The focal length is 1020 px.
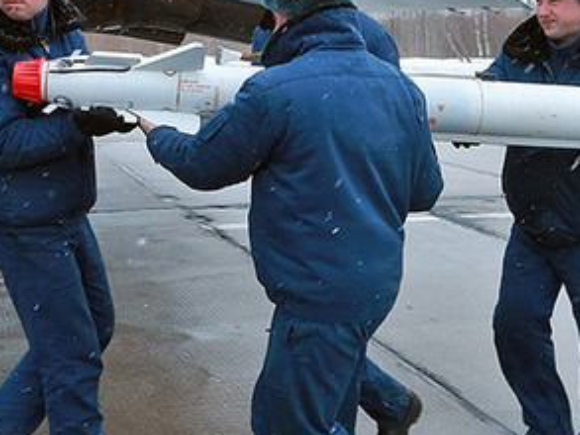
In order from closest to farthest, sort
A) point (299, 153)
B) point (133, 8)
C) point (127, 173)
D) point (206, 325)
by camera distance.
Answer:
point (299, 153) → point (206, 325) → point (133, 8) → point (127, 173)

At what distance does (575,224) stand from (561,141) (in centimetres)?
29

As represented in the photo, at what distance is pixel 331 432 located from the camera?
2.63 m

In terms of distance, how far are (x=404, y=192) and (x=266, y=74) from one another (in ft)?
1.63

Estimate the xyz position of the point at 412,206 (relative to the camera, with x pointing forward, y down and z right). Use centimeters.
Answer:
(282, -3, 34)

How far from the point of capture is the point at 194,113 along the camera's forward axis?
3.78 m

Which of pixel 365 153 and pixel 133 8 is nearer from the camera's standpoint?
pixel 365 153

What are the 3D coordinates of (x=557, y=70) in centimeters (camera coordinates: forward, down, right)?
(349, -52, 93)

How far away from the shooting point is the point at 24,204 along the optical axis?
125 inches

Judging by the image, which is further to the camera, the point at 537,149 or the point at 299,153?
the point at 537,149

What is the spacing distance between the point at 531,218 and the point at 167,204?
20.0 feet

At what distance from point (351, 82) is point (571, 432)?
1634 mm

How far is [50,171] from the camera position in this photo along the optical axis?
3216mm

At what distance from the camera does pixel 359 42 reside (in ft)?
8.77

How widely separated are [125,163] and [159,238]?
467cm

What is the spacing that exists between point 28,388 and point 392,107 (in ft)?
5.12

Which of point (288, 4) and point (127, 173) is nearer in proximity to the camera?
point (288, 4)

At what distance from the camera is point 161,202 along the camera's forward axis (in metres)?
9.31

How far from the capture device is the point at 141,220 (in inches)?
332

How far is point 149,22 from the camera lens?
334 inches

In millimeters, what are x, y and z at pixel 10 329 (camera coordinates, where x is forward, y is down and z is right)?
(5200, 538, -1347)

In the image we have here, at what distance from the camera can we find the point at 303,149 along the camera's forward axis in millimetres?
2534

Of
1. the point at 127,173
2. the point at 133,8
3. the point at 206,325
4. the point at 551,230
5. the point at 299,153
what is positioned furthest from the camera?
the point at 127,173
